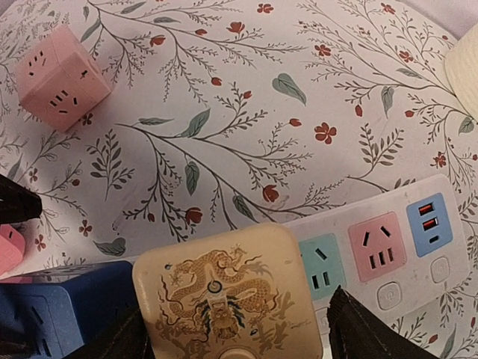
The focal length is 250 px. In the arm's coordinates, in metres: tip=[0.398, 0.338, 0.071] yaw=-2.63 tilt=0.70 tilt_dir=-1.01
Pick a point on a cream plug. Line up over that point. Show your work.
Cream plug: at (223, 296)
Going straight down, the gripper lands at: (243, 308)
Offset right in the picture ≈ -0.005 m
Offset up in the picture ≈ 0.010 m
Picture right, in the arm's axes = (cos(yaw), sin(yaw)) = (cos(-2.63), sin(-2.63)) = (-0.872, -0.490)
Picture up, in the arm's axes = (-sin(yaw), cos(yaw)) = (0.490, -0.872)
Move = offset right × picture right + offset up × picture up = -0.005 × (-0.872, -0.490) + 0.010 × (0.490, -0.872) = (0.009, -0.006) m
New position = tip + move = (0.398, 0.338) + (0.009, -0.006) = (0.407, 0.332) m
Length of the move = √(0.009² + (-0.006)²) = 0.011 m
Lined up before the move (within 0.02 m)? 0.011 < 0.02, so yes
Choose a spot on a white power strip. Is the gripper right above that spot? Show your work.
White power strip: at (441, 273)
Going straight down, the gripper lands at: (243, 308)
Offset right in the picture ≈ 0.125 m
Offset up in the picture ≈ -0.006 m (measured in the arm's xy plane; from this camera angle, the point appears above the landing spot)
Picture right, in the arm's axes = (cos(yaw), sin(yaw)) = (cos(-2.63), sin(-2.63)) = (-0.872, -0.490)
Picture up, in the arm's axes = (-sin(yaw), cos(yaw)) = (0.490, -0.872)
Move = offset right × picture right + offset up × picture up = 0.125 × (-0.872, -0.490) + (-0.006) × (0.490, -0.872) = (-0.112, -0.056) m
New position = tip + move = (0.398, 0.338) + (-0.112, -0.056) = (0.286, 0.282) m
Length of the move = √((-0.112)² + (-0.056)²) = 0.125 m
Lined up (within 0.02 m)? 0.125 ≥ 0.02, so no
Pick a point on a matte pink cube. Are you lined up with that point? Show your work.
Matte pink cube: at (61, 75)
Going straight down, the gripper lands at: (243, 308)
Offset right in the picture ≈ -0.126 m
Offset up in the picture ≈ 0.136 m
Picture right, in the arm's axes = (cos(yaw), sin(yaw)) = (cos(-2.63), sin(-2.63)) = (-0.872, -0.490)
Picture up, in the arm's axes = (-sin(yaw), cos(yaw)) = (0.490, -0.872)
Move = offset right × picture right + offset up × picture up = -0.126 × (-0.872, -0.490) + 0.136 × (0.490, -0.872) = (0.177, -0.057) m
New position = tip + move = (0.398, 0.338) + (0.177, -0.057) = (0.575, 0.281) m
Length of the move = √(0.177² + (-0.057)²) = 0.186 m
Lined up (within 0.02 m)? 0.186 ≥ 0.02, so no
